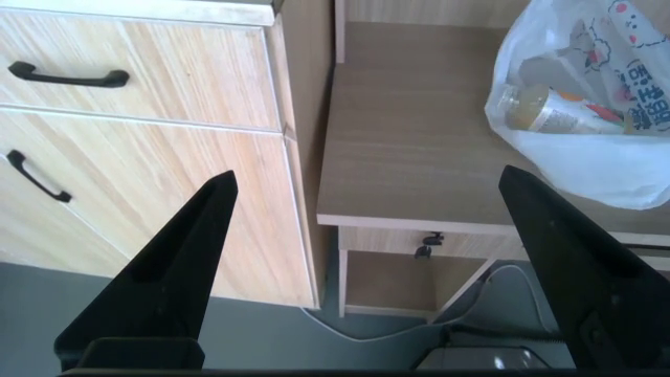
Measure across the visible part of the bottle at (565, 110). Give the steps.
Physical size ≈ 17.9 cm
Edges: (498, 104), (630, 117)
Size in the image = √((630 - 498)² + (117 - 104)²) = 133 px
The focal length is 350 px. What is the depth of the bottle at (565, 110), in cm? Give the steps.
Depth = focal length · physical size / size in the image = 350 · 17.9 / 133 = 47.1 cm
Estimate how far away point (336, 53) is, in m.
0.613
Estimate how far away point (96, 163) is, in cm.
50.2
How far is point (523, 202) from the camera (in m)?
0.113
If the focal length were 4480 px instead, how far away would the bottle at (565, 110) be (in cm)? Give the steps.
Depth = focal length · physical size / size in the image = 4480 · 17.9 / 133 = 602.9 cm
